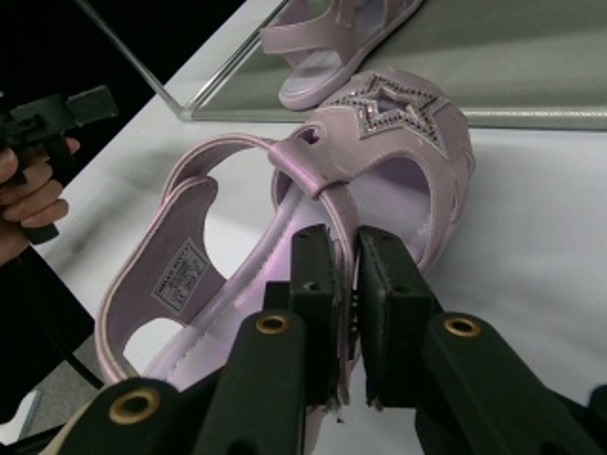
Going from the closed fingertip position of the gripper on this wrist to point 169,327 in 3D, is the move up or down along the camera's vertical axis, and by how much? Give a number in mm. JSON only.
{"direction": "down", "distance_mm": 58}

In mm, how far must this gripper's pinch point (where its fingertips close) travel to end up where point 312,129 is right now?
48

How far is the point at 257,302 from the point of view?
0.140m

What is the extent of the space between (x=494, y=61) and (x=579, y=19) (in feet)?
0.151

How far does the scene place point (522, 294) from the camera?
0.158 metres

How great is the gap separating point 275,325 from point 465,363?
0.097ft

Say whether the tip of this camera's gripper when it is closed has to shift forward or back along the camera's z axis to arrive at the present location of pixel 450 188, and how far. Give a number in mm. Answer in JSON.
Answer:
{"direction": "forward", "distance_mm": 25}

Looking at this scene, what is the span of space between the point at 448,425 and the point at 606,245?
0.130m

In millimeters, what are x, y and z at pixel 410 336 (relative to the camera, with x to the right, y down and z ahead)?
(19, 19, 73)

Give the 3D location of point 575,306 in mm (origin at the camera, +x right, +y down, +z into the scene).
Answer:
(97, 28, 146)

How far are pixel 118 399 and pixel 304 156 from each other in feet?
0.230

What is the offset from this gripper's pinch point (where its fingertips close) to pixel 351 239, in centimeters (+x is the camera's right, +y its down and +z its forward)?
(0.3, -0.4, -1.9)

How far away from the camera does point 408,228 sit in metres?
0.163

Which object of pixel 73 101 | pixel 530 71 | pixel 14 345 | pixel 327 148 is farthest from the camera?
pixel 14 345

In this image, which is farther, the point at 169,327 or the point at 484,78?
the point at 169,327

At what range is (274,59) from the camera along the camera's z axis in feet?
1.397

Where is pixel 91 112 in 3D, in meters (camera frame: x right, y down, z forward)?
(-0.180, -0.098, 0.348)

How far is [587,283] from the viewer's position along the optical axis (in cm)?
14.8

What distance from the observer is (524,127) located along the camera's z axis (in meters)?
0.206

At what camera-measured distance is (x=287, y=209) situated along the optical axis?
0.160m

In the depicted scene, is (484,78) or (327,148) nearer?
(327,148)

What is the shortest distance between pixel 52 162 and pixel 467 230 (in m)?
0.352

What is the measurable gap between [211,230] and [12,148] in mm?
169

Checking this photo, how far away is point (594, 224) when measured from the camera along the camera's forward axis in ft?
0.522

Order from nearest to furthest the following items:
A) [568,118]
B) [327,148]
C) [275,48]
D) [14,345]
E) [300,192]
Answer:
1. [327,148]
2. [300,192]
3. [568,118]
4. [275,48]
5. [14,345]

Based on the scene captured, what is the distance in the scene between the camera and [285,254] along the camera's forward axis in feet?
0.496

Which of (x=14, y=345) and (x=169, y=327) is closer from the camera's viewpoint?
(x=169, y=327)
